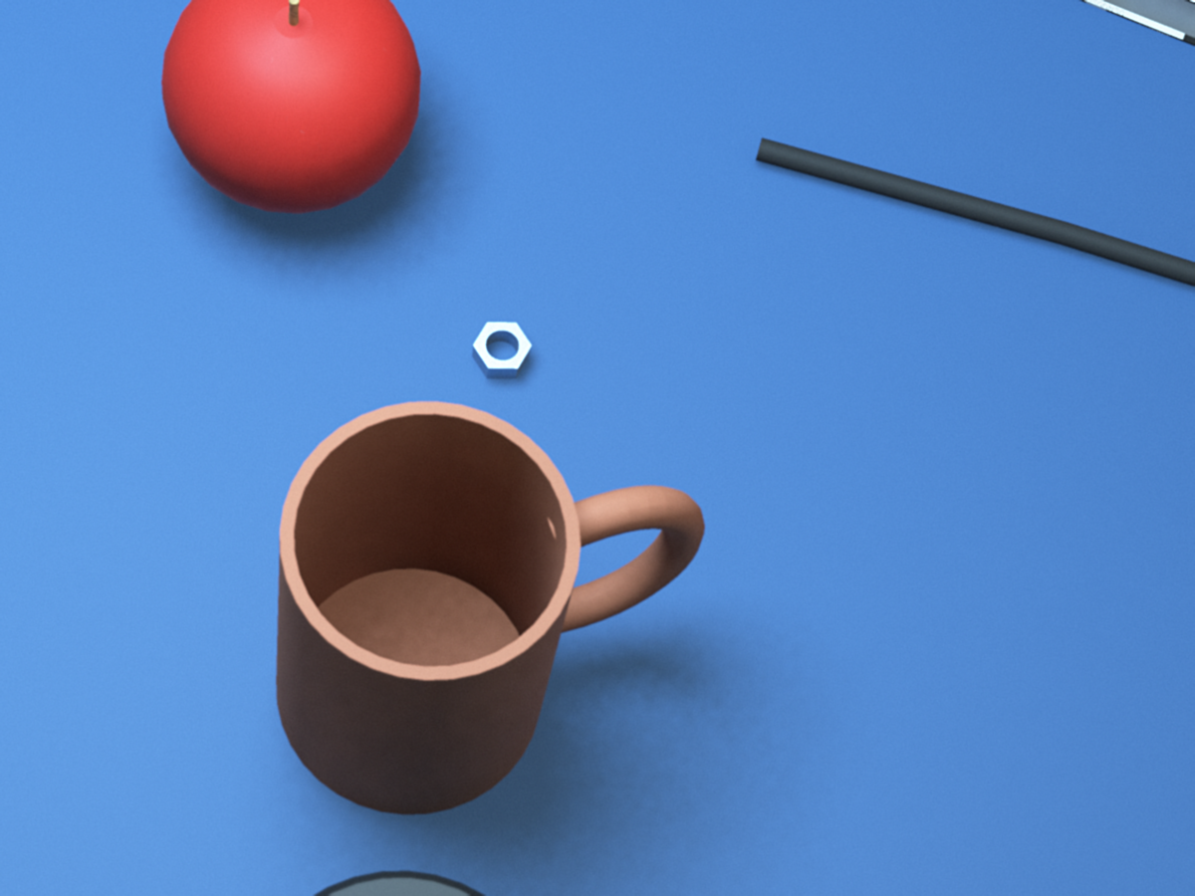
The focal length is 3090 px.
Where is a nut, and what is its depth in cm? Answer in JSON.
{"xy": [505, 336], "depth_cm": 79.4}
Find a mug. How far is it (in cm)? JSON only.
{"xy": [442, 585], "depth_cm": 76.4}
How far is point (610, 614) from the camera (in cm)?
74.3
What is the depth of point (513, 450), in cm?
68.3
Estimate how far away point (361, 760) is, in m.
0.712
